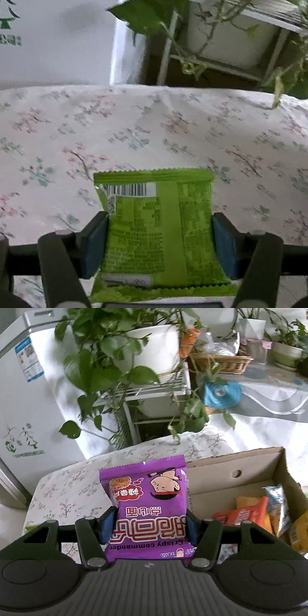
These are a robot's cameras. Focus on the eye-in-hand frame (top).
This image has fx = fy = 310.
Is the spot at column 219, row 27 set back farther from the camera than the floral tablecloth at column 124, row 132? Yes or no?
Yes.

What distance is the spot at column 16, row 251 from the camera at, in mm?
91

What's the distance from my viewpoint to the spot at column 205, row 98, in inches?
19.0

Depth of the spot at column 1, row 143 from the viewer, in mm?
327

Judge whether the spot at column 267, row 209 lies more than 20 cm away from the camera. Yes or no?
Yes.

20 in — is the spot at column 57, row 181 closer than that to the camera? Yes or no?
Yes.

